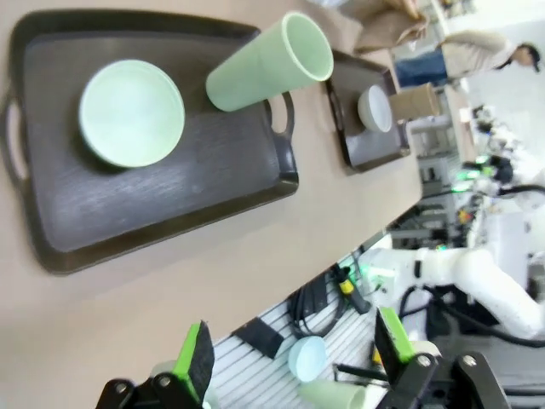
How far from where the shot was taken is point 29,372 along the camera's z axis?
0.23 m

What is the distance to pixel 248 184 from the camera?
51.4cm

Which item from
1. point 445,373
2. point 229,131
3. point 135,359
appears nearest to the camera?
point 445,373

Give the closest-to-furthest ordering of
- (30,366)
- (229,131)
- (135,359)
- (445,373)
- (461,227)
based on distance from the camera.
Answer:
(445,373) → (30,366) → (135,359) → (229,131) → (461,227)

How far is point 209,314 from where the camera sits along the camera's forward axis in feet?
1.46

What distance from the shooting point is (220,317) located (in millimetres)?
462

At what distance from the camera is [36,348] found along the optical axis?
0.24 m

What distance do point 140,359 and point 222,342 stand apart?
314 mm

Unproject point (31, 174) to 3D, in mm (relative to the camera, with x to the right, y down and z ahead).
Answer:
(-245, -38, 254)

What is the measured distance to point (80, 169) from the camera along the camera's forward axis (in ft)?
0.98

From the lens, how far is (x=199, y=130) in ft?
1.44

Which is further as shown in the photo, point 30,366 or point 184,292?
point 184,292

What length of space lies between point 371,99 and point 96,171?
645 millimetres

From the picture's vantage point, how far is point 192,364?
10.4 cm

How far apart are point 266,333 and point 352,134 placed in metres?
0.53

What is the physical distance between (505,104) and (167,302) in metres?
3.85

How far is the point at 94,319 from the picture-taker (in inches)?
12.01

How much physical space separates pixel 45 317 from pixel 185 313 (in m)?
0.20

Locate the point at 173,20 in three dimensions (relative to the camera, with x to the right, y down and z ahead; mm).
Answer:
(-138, -278, 379)

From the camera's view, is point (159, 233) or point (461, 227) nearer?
point (159, 233)

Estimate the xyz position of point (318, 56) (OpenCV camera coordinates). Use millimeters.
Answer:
(67, -203, 369)

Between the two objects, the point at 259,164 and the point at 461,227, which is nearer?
the point at 259,164

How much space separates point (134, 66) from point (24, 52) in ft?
0.46
